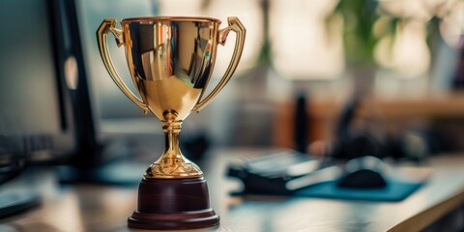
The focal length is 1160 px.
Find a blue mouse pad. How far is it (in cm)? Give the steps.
Pixel: (362, 194)
Edges: (292, 193), (422, 185)
Size in pixels = √((422 - 292)² + (193 - 185)²) = 130 px
True size ≈ 21.6 cm
Depth = focal length × true size / size in pixels = 1160 × 21.6 / 130 = 192.7 cm
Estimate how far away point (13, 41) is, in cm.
178.9
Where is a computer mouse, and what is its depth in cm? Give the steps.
Pixel: (362, 174)
Edges: (338, 179), (383, 170)
Size in pixels = √((383 - 338)² + (179 - 170)²) = 46 px
True size ≈ 7.7 cm
Depth = focal length × true size / size in pixels = 1160 × 7.7 / 46 = 194.2 cm
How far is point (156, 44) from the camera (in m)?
1.50
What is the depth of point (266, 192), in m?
1.91
